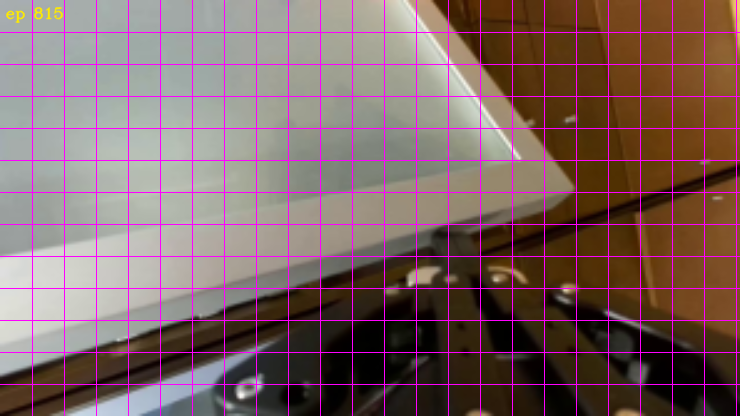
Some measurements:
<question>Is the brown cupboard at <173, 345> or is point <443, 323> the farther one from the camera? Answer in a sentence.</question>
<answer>That's the brown cupboard at <173, 345>.</answer>
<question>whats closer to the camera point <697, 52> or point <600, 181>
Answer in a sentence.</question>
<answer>Point <600, 181> is closer to the camera.</answer>
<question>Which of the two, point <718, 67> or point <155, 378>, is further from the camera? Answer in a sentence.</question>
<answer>Point <718, 67> is further.</answer>
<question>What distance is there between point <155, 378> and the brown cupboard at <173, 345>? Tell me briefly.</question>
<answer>Straight line: 34 mm.</answer>
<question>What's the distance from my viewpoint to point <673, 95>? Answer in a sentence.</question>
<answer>I'd say 1003 mm.</answer>
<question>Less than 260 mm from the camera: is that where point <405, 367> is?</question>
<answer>yes</answer>
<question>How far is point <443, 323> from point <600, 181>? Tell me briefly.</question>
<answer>Just about 837 mm.</answer>
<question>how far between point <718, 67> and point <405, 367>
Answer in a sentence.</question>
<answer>That's roughly 1453 mm.</answer>
